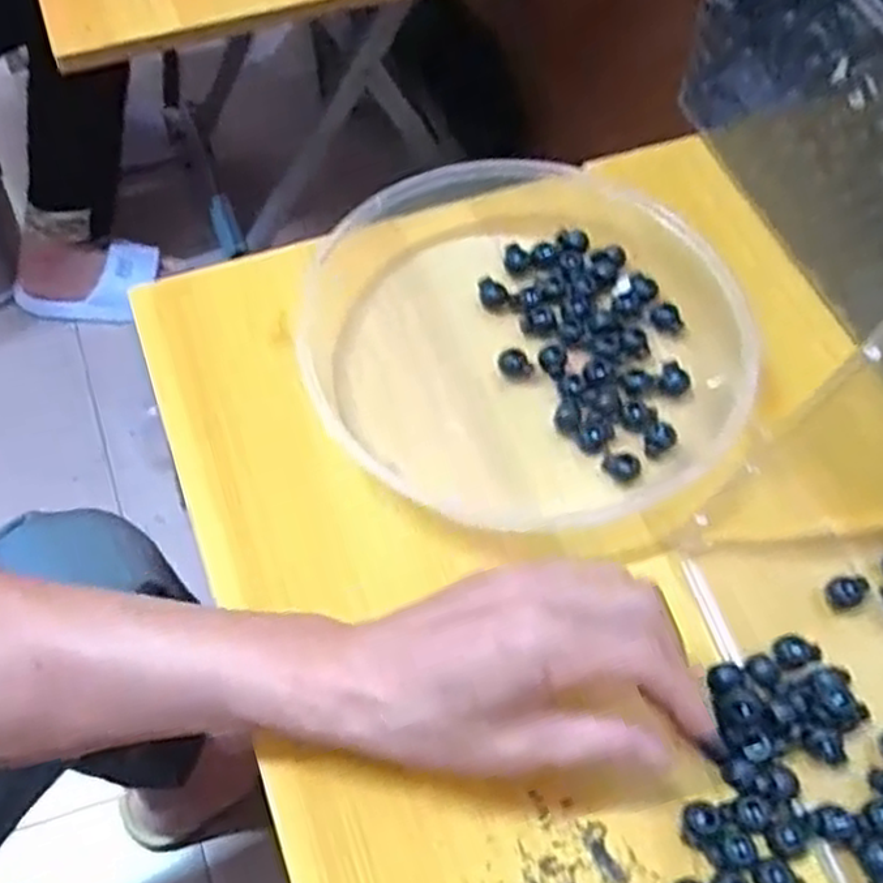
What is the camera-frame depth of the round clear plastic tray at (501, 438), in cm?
48.4
